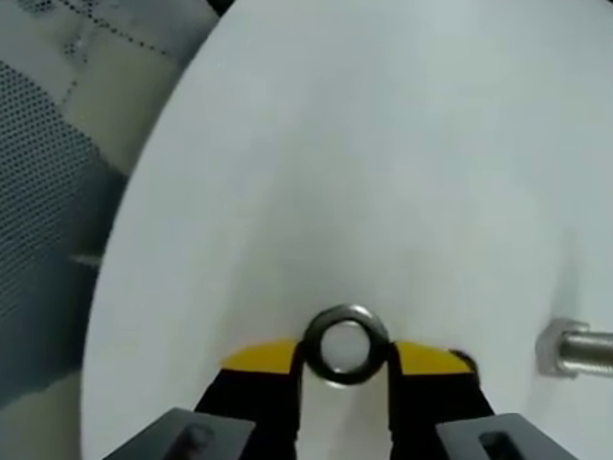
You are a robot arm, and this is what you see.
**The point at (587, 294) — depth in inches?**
4.4 in

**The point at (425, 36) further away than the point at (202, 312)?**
Yes

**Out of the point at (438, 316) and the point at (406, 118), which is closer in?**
The point at (438, 316)

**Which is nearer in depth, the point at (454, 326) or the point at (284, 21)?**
The point at (454, 326)

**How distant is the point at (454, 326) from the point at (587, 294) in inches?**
3.2 in

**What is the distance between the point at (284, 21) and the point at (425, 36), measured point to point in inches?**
3.6 in

